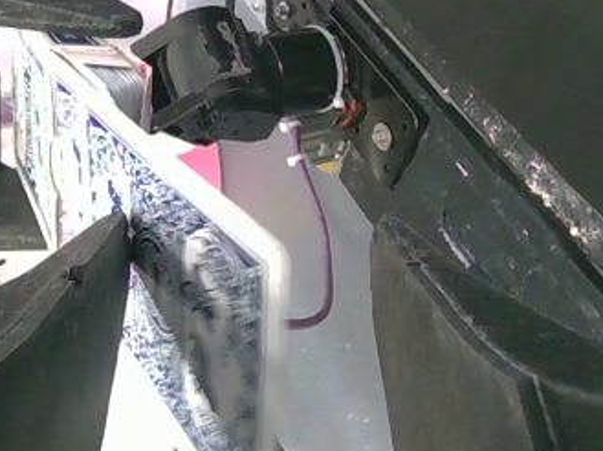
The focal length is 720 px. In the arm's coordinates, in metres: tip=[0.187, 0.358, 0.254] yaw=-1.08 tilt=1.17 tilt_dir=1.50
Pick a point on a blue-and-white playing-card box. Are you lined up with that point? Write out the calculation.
Blue-and-white playing-card box: pixel (204, 318)
Spot straight below the gripper: (248, 229)
Error right in the picture ≈ 0.022 m (as if seen from straight overhead; perspective puts the point's pixel left of the landing spot)
Error up in the picture ≈ -0.003 m
Picture right, in the arm's axes = (cos(yaw), sin(yaw)) = (cos(-1.08), sin(-1.08)) = (0.471, -0.882)
Picture up, in the arm's axes = (-sin(yaw), cos(yaw)) = (0.882, 0.471)
Move = error right · picture right + error up · picture up = 0.022 · (0.471, -0.882) + (-0.003) · (0.882, 0.471) = (0.008, -0.021) m
New position = tip + move = (0.187, 0.358) + (0.008, -0.021) = (0.195, 0.337) m
Distance to move = √(0.008² + (-0.021)²) = 0.022 m
Lined up (within 0.02 m)? 0.022 ≥ 0.02, so no
